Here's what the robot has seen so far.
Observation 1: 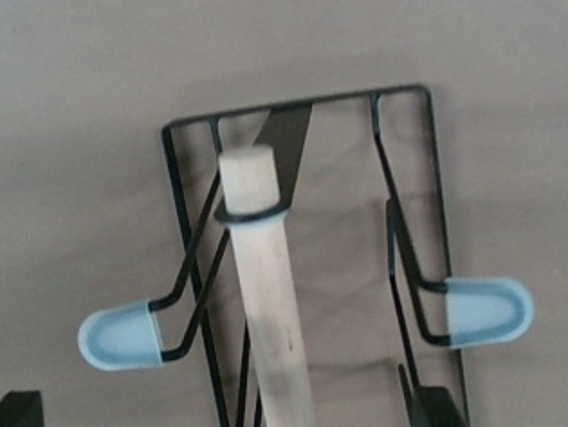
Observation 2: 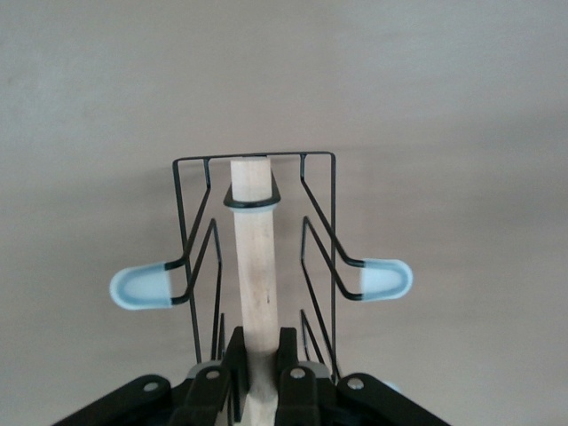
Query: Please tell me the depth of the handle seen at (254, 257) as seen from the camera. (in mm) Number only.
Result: 123
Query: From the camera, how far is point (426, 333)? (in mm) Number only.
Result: 433
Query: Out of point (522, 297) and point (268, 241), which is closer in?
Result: point (268, 241)
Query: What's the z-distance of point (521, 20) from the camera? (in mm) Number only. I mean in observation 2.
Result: 318
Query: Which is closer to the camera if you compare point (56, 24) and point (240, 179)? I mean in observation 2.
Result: point (240, 179)
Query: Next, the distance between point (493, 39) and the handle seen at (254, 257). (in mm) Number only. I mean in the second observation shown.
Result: 342
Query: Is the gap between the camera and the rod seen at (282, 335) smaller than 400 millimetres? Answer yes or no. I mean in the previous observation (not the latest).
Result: Yes.
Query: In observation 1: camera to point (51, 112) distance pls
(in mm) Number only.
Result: 346
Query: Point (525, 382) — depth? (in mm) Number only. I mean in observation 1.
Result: 372
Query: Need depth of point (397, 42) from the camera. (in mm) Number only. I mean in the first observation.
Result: 323
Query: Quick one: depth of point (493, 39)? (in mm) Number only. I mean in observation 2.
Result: 324
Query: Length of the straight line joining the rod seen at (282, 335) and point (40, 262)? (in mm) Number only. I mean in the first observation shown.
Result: 230
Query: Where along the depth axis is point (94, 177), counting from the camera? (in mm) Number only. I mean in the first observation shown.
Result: 355
